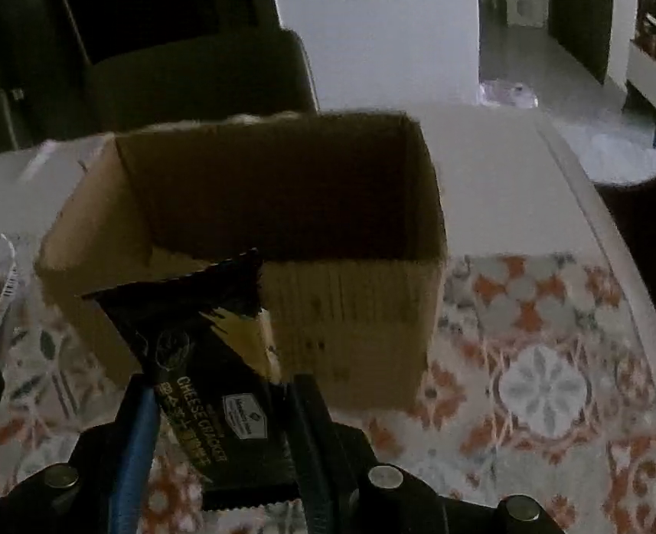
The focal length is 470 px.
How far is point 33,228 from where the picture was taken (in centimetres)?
51.2

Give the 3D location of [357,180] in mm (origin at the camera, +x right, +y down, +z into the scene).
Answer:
(23, -64, 348)

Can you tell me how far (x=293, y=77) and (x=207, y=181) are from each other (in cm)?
36.5

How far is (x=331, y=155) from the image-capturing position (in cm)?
33.5

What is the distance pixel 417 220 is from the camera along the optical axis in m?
0.316

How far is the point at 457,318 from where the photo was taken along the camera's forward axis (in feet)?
1.232

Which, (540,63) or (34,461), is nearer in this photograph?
(34,461)

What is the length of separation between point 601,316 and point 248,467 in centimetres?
35.3

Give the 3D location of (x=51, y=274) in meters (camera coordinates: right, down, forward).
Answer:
(-0.156, 0.005, 0.235)

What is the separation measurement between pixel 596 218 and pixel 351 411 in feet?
1.088

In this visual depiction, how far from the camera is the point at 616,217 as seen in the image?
0.518 m

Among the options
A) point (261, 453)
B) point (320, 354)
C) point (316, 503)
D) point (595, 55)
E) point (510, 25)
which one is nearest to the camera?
point (316, 503)

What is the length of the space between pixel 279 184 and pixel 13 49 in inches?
65.93

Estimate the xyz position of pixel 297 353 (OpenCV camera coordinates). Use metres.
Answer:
(-0.017, 0.050, 0.270)

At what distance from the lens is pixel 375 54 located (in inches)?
51.47

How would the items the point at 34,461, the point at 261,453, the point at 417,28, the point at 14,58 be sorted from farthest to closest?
the point at 14,58, the point at 417,28, the point at 34,461, the point at 261,453

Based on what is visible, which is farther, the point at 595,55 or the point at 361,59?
the point at 595,55

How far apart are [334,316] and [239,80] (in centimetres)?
52.7

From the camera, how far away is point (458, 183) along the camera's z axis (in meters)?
0.498

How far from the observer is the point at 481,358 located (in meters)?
0.347

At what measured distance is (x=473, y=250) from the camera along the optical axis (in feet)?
1.401

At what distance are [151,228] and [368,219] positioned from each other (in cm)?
18.6

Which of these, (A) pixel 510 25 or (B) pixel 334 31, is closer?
(B) pixel 334 31
